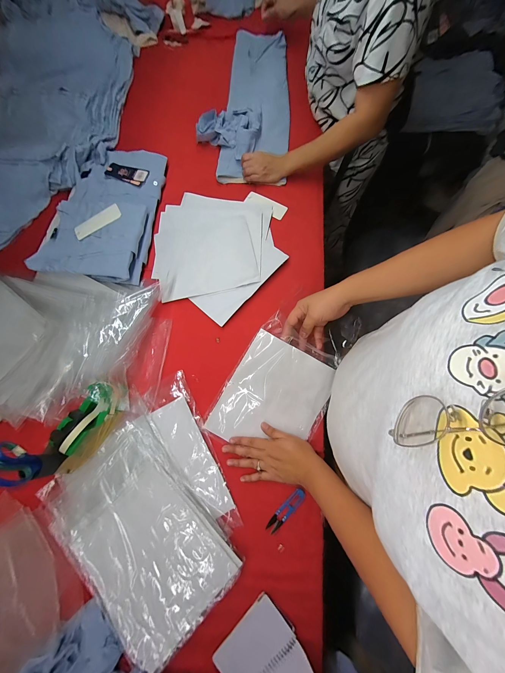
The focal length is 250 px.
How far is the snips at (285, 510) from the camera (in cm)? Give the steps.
Edge pixels: (304, 491), (267, 530)
Physical size ≈ 11.1 cm
Size in pixels = √((304 - 267)² + (530 - 491)²) = 54 px
Depth = focal length × physical size / size in pixels = 250 × 11.1 / 54 = 51.4 cm
